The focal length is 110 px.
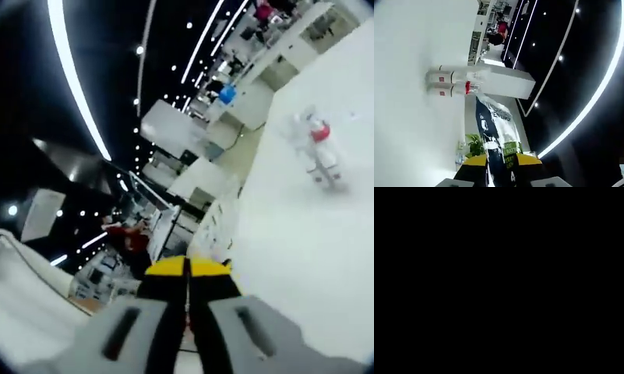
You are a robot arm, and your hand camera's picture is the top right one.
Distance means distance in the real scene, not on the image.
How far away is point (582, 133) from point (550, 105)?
1275mm

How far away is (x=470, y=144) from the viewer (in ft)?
3.255

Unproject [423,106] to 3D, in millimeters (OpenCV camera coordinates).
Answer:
(-216, 31, 243)

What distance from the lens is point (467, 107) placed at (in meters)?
3.223

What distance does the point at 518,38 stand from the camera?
194.65 inches

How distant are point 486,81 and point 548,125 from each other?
82.57 inches

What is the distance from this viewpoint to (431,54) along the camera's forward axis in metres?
0.246

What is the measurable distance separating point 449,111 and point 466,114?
8.535 ft

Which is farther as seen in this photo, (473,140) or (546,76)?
(546,76)

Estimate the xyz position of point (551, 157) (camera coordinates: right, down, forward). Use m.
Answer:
(1.372, 1.624, 2.092)

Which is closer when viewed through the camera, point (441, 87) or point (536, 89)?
point (441, 87)

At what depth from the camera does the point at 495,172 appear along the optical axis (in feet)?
0.259

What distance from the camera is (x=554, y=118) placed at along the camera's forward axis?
2.379m

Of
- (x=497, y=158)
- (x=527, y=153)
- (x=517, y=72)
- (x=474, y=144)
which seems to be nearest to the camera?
(x=497, y=158)

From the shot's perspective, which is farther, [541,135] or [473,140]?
[541,135]

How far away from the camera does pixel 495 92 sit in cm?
310.5

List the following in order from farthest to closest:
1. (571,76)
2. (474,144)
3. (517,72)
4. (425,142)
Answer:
(517,72), (571,76), (474,144), (425,142)

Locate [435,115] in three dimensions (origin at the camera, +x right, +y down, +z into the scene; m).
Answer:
(-0.241, 0.074, 0.336)

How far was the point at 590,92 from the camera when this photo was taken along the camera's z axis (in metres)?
1.503

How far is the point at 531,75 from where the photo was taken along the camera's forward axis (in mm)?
3683

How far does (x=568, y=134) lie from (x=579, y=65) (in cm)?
153.9

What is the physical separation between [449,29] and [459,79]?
229 mm

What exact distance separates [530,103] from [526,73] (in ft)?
3.403
